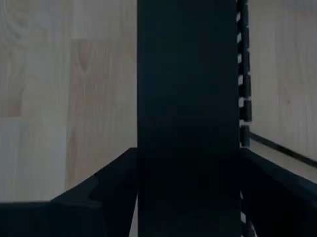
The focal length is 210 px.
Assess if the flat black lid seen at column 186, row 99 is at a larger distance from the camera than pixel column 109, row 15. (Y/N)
N

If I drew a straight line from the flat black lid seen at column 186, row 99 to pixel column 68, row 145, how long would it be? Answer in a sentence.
The flat black lid seen at column 186, row 99 and pixel column 68, row 145 sit about 12.5 cm from each other.

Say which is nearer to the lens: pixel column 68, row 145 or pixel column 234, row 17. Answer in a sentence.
Measured from the camera, the closer of pixel column 68, row 145 and pixel column 234, row 17 is pixel column 234, row 17.

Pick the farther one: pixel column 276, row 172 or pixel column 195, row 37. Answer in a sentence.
In this photo, of pixel column 276, row 172 and pixel column 195, row 37, the more distant one is pixel column 195, row 37.

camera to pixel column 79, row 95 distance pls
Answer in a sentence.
From where the picture was taken, pixel column 79, row 95 is about 19.0 cm away.

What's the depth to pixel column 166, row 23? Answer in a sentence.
Looking through the camera, pixel column 166, row 23 is about 11.2 cm away.

